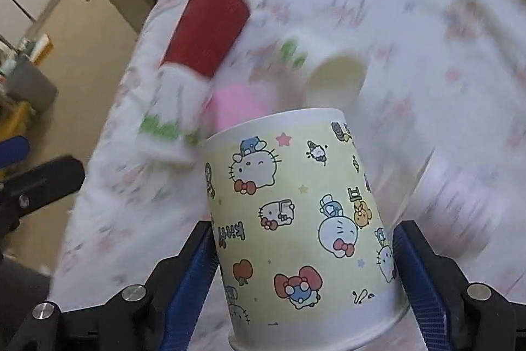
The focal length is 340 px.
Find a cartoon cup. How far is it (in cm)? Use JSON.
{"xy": [303, 242], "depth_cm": 8.4}
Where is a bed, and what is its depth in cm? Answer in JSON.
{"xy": [510, 160], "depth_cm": 27.6}
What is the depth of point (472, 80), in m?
0.324
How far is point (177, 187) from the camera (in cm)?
33.3
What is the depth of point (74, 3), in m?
1.724
